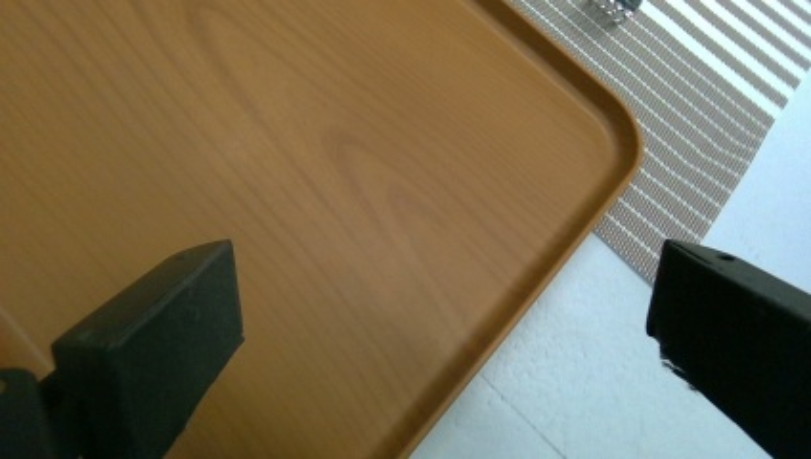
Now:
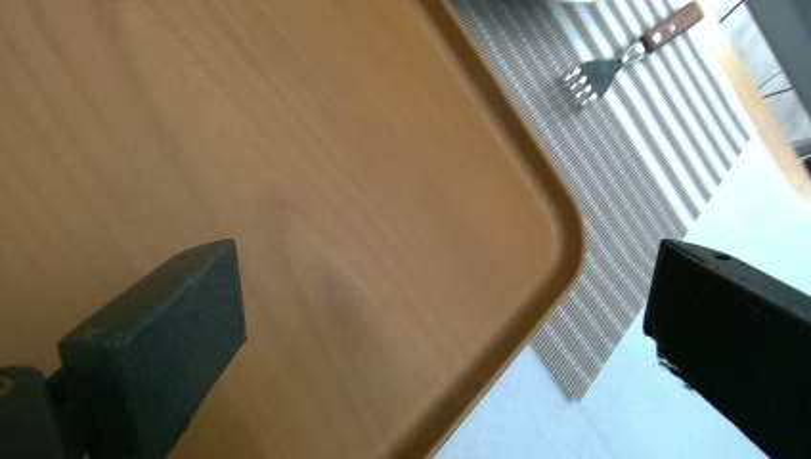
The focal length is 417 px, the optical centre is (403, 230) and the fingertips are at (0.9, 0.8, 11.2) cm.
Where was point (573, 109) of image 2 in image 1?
[606, 26]
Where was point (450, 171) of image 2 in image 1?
[488, 96]
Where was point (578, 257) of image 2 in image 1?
[634, 153]
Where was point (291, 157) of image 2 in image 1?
[346, 104]
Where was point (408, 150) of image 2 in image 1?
[446, 84]
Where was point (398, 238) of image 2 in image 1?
[449, 156]
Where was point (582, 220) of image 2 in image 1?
[635, 120]
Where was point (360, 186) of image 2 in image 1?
[408, 118]
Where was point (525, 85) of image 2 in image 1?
[550, 14]
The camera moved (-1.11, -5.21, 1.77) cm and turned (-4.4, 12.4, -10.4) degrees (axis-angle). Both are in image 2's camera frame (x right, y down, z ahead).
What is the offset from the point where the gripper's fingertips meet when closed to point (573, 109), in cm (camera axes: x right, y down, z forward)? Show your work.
In image 1: (606, 26)
Lens distortion: small
Corrected for the turn = (606, 26) rotated by (4.4, -12.4, 10.4) degrees = (543, 35)
Shift in y = 35 − 109 = -74 px
Pixels from centre = 35 − 230 = -195 px
Depth = (focal length × move down − pixels from centre × move ahead) ÷ shift = (417 × (-5.21) − (-195) × 1.77) ÷ (-74) = (-2172.57 − (-345.15)) ÷ (-74) = -1827.42 ÷ (-74) = 24.7 cm
Right of the camera = (x − centre x) × depth ÷ focal length = (573 − 403) × 24.7 ÷ 417 = 10.1 cm
Down from the camera = (y − centre y) × depth ÷ focal length = (109 − 230) × 24.7 ÷ 417 = -7.2 cm
Offset = (right, down, depth) − fingertips = (10.1, -7.2, 24.7) − (0.9, 0.8, 11.2) = (9.2, -8.0, 13.5) cm
Between the fingers? no
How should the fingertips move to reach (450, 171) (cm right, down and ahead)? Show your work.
In image 1: (488, 96)
Lens distortion: small
Corrected for the turn = (488, 96) rotated by (4.4, -12.4, 10.4) degrees = (424, 73)
Shift in y = 73 − 171 = -98 px
Pixels from centre = 73 − 230 = -157 px
Depth = (focal length × move down − pixels from centre × move ahead) ÷ shift = (417 × (-5.21) − (-157) × 1.77) ÷ (-98) = (-2172.57 − (-277.89)) ÷ (-98) = -1894.68 ÷ (-98) = 19.3 cm
Right of the camera = (x − centre x) × depth ÷ focal length = (450 − 403) × 19.3 ÷ 417 = 2.2 cm
Down from the camera = (y − centre y) × depth ÷ focal length = (171 − 230) × 19.3 ÷ 417 = -2.7 cm
Offset = (right, down, depth) − fingertips = (2.2, -2.7, 19.3) − (0.9, 0.8, 11.2) = (1.3, -3.5, 8.1) cm
Between the fingers? no
